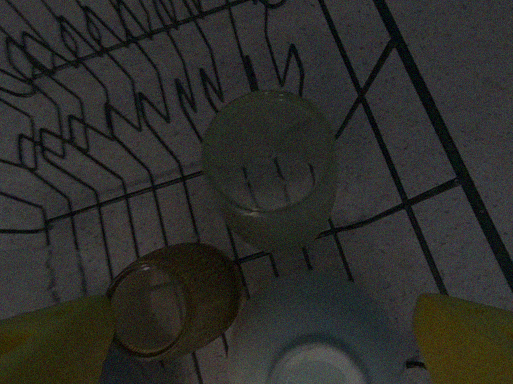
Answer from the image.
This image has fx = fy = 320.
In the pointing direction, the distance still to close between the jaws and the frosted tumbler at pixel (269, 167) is 19.0 cm.
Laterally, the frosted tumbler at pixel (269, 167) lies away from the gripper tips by 0.8 cm right.
